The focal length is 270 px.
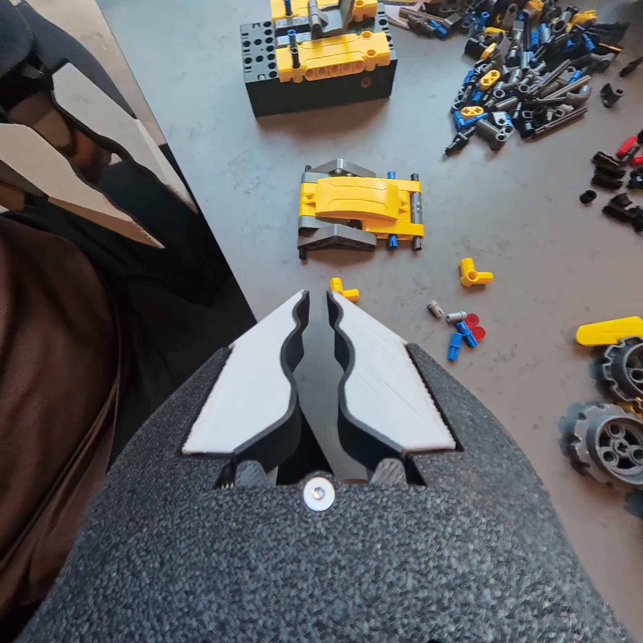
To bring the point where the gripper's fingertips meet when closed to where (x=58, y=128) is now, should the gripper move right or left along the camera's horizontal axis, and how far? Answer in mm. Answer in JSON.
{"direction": "left", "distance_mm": 178}

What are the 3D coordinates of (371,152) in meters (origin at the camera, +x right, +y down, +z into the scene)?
(0.036, -0.122, 0.194)

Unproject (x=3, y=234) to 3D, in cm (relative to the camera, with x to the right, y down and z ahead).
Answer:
(-25.4, -6.9, 21.5)

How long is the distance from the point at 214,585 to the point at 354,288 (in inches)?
5.81

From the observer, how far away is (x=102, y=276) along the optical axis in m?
0.28

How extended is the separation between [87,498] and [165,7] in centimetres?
42.2

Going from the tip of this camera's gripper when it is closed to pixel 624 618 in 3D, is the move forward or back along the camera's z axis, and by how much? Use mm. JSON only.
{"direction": "back", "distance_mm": 28}

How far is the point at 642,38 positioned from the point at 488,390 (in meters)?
0.30

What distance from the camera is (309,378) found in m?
0.16

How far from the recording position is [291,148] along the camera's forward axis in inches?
7.80

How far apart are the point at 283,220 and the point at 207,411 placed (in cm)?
14.6

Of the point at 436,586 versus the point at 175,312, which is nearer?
the point at 436,586

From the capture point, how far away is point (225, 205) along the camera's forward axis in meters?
0.19

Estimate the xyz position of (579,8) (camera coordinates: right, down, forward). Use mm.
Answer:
(207, -251, 216)

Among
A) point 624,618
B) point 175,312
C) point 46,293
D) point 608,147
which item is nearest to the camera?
point 624,618

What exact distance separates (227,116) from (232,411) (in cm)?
23.2

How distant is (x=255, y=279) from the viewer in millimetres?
175

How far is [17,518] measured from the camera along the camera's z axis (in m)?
0.19

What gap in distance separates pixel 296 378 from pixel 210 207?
0.438ft

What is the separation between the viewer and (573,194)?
17.8 centimetres

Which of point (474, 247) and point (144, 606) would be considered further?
point (474, 247)

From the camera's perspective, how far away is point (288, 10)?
0.18m

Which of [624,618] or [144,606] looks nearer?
[144,606]

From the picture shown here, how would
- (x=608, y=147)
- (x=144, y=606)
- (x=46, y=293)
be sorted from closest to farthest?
(x=144, y=606) → (x=608, y=147) → (x=46, y=293)

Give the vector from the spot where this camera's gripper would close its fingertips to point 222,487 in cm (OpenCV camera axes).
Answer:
(-2.1, 4.9, -9.5)

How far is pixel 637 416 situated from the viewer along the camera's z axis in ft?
0.45

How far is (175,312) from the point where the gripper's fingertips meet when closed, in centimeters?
21.2
